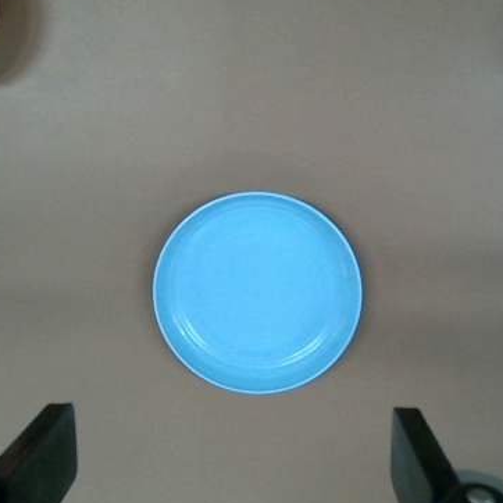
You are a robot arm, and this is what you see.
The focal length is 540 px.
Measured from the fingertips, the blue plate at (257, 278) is 14.2 in away.
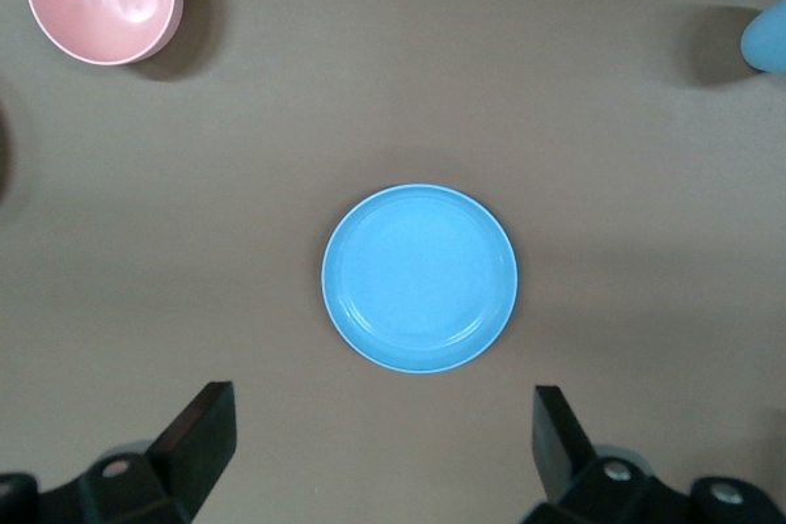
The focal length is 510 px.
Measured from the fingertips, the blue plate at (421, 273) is 14.4 in away.
